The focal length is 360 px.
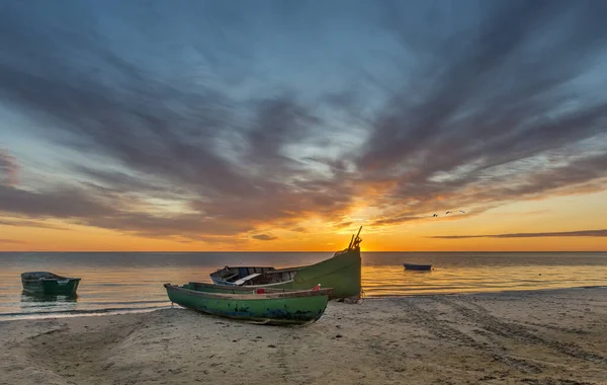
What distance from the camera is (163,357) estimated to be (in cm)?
1116

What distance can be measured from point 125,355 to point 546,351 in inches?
533

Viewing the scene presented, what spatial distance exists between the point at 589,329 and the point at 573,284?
3766 cm

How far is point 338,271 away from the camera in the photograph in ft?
68.3

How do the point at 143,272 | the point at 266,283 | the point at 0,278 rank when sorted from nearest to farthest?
the point at 266,283, the point at 0,278, the point at 143,272

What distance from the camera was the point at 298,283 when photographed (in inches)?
771

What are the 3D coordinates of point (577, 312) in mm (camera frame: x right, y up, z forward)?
(14473, -6340, 19219)

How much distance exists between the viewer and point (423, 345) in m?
12.4

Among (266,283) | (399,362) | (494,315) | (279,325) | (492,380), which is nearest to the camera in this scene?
(492,380)

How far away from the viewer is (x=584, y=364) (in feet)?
33.4

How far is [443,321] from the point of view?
16.8 meters

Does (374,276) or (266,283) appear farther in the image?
(374,276)

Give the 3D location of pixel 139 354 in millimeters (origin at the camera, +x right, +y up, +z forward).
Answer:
(-5234, -5138, 11570)

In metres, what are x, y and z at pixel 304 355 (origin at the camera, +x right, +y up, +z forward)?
(0.02, -5.06, 11.33)

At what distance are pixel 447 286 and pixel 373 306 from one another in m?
24.7

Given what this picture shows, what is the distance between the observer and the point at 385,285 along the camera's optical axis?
45.3m

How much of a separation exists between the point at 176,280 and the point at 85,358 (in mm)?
48052

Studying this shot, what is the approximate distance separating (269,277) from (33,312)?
16524mm

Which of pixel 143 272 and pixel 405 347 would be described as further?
pixel 143 272

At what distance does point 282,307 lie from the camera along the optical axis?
1490 cm

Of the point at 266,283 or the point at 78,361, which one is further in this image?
the point at 266,283

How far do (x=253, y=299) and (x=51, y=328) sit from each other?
30.1 feet

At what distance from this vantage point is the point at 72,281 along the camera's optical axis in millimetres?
33969
